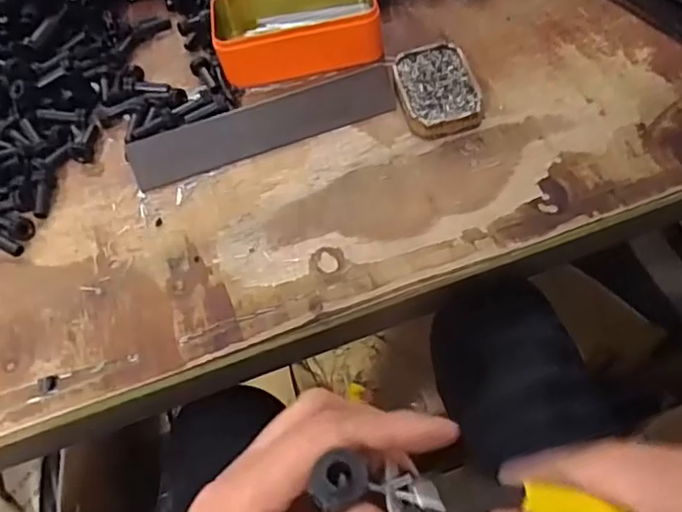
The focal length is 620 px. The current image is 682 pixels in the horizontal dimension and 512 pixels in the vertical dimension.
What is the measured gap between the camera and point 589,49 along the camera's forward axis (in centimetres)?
51.4

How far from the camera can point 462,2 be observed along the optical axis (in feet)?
1.858

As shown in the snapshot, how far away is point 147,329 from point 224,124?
0.179 metres

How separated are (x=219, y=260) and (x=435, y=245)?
0.522 feet

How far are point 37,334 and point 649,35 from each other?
0.537 m

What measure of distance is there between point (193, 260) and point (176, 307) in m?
0.039

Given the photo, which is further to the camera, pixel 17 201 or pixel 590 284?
pixel 590 284

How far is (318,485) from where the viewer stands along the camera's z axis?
0.200 m

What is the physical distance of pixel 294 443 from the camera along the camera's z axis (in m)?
0.213

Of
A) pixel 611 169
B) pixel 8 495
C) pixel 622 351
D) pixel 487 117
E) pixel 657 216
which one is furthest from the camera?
pixel 622 351

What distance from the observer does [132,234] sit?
1.577 ft

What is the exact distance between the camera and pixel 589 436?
16.67 inches

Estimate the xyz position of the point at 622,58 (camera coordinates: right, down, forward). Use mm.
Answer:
(235, -164, 502)

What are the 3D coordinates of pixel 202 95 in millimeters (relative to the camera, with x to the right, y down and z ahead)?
(-117, -136, 529)

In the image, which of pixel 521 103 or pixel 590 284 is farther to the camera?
pixel 590 284

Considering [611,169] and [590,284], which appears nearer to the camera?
[611,169]

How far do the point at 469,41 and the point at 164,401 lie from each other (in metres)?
0.389

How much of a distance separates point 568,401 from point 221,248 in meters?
0.275

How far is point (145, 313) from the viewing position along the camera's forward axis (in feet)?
1.454

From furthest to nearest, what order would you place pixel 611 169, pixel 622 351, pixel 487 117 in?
pixel 622 351
pixel 487 117
pixel 611 169

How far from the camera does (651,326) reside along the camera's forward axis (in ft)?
3.524

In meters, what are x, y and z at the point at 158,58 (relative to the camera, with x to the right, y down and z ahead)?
(-0.169, -0.182, 0.581)

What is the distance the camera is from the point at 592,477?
23.9 centimetres
